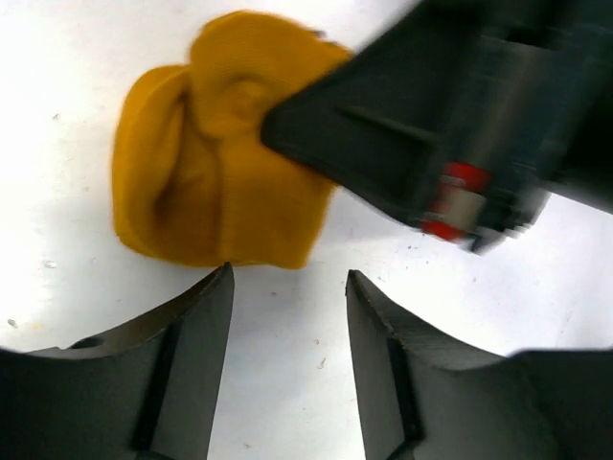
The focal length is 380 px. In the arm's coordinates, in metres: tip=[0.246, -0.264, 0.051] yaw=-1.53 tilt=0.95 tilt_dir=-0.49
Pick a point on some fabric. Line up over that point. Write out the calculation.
Fabric: pixel (205, 196)
Where the gripper would land: (269, 270)
Error right in the image ~ -0.025 m
Error up in the image ~ 0.031 m
Image right, in the arm's axes = (cos(yaw), sin(yaw)) = (cos(-1.53), sin(-1.53)) = (0.041, -0.999)
Image up, in the arm's axes = (-sin(yaw), cos(yaw)) = (0.999, 0.041)
Move = error right * image right + error up * image up = -0.025 * (0.041, -0.999) + 0.031 * (0.999, 0.041) = (0.030, 0.026) m
Target = tip + move = (0.246, -0.264) + (0.030, 0.026) = (0.276, -0.238) m
Distance to move = sqrt(0.030**2 + 0.026**2) = 0.040 m
Lined up before the move (within 0.02 m)? 0.040 >= 0.02, so no
